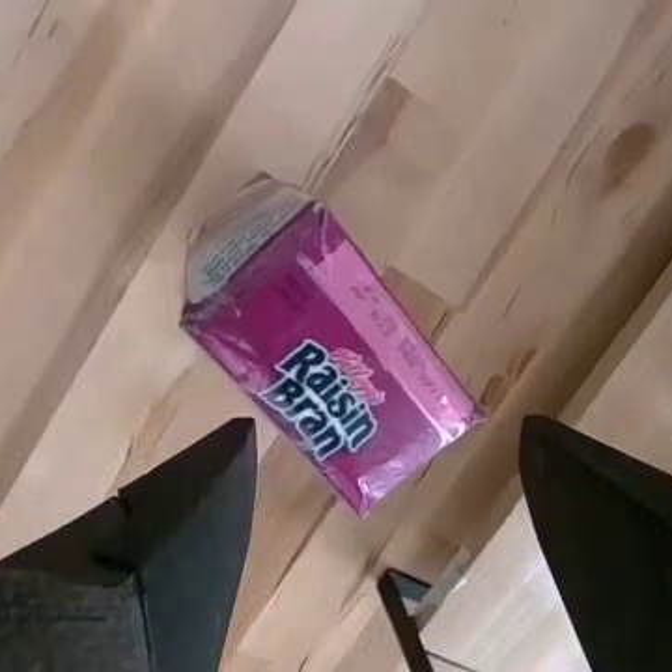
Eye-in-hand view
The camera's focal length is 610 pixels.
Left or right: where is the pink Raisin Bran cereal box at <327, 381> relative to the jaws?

Left.

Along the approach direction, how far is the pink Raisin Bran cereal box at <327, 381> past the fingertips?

3.2 cm.

